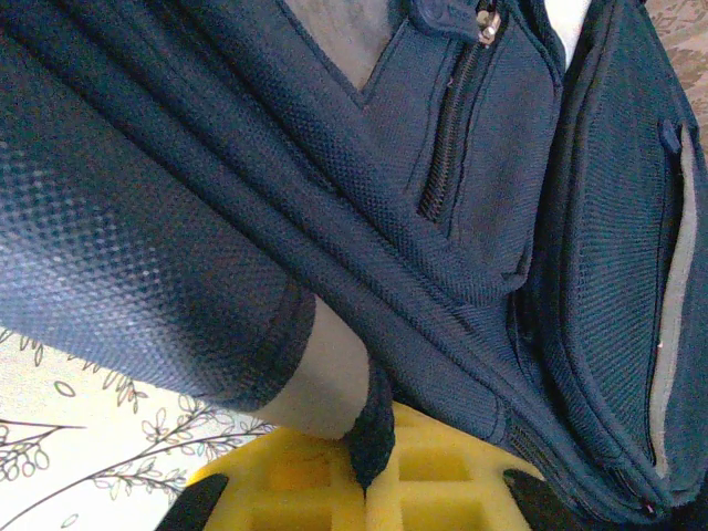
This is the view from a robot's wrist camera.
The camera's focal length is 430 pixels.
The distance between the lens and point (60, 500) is 11 cm.
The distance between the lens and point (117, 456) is 12 cm.
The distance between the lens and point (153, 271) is 5 cm.
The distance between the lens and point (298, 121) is 8 cm.
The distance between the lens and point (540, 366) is 14 cm.
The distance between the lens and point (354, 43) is 12 cm.
